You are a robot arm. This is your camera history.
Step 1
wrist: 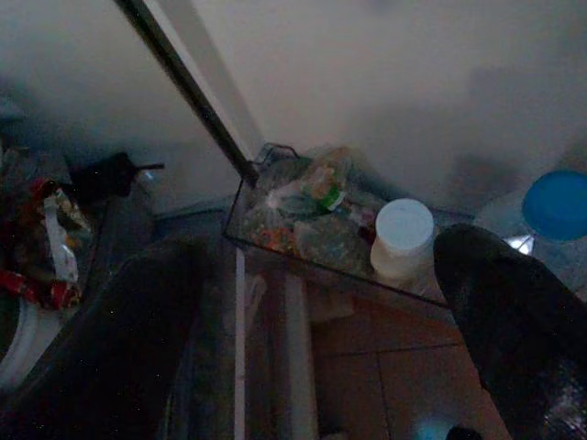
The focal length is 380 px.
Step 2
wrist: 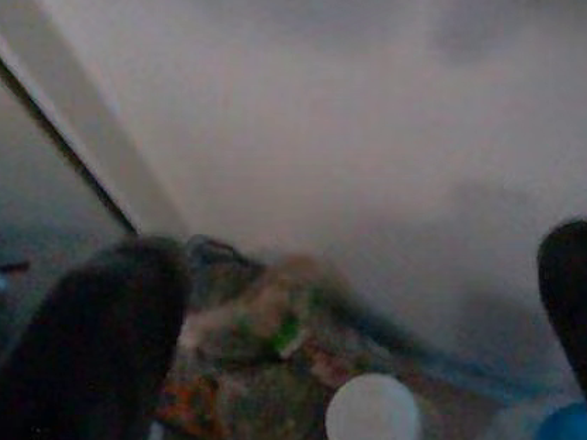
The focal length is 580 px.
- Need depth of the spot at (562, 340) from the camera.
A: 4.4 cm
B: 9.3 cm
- B
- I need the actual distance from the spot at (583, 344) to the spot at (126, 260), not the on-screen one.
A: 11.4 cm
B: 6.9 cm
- B
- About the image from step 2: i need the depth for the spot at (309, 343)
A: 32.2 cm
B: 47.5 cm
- A
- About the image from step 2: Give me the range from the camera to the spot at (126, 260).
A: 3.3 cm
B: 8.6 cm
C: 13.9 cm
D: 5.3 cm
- B
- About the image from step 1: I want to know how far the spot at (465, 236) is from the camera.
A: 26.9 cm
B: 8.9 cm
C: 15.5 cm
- B
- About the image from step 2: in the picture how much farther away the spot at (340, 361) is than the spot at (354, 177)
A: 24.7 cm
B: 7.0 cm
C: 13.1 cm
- B
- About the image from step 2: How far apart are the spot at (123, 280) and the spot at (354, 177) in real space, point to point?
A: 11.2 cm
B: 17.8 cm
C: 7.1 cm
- B
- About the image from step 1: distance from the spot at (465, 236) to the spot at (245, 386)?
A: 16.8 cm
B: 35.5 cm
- B
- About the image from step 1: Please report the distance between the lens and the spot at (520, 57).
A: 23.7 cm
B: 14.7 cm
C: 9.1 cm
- A
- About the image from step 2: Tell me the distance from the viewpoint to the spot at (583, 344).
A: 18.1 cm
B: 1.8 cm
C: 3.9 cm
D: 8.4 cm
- D
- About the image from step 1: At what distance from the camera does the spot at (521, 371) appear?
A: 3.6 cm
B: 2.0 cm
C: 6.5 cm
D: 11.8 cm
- C
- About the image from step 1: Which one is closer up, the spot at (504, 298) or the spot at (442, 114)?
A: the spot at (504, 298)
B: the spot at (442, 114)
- A
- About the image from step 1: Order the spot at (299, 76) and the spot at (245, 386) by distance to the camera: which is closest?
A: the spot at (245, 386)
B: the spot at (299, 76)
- B
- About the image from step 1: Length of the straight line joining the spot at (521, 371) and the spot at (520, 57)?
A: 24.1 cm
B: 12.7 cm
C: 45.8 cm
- A
